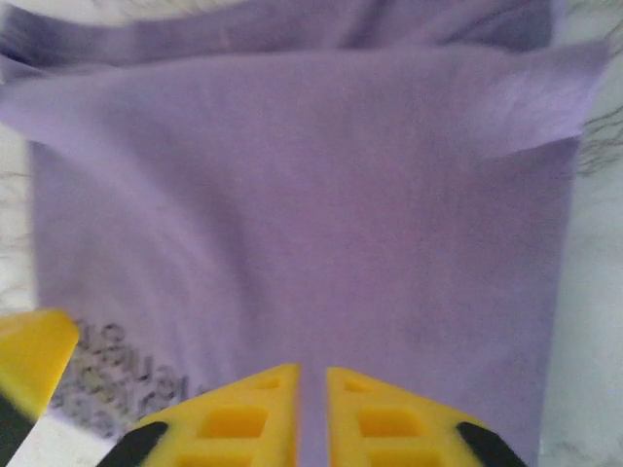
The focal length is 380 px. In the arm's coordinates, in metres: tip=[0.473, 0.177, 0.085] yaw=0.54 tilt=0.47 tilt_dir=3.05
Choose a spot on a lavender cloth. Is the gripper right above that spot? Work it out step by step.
Lavender cloth: at (318, 184)
Going straight down, the gripper lands at: (376, 303)
Error right in the picture ≈ -0.023 m
Error up in the picture ≈ 0.047 m
Picture right, in the arm's axes = (cos(yaw), sin(yaw)) = (cos(0.54), sin(0.54)) = (0.858, 0.514)
Picture up, in the arm's axes = (-sin(yaw), cos(yaw)) = (-0.514, 0.858)
Move = error right × picture right + error up × picture up = -0.023 × (0.858, 0.514) + 0.047 × (-0.514, 0.858) = (-0.044, 0.029) m
New position = tip + move = (0.473, 0.177) + (-0.044, 0.029) = (0.429, 0.206) m
Length of the move = √((-0.044)² + 0.029²) = 0.053 m
Lined up (within 0.02 m)? 0.053 ≥ 0.02, so no
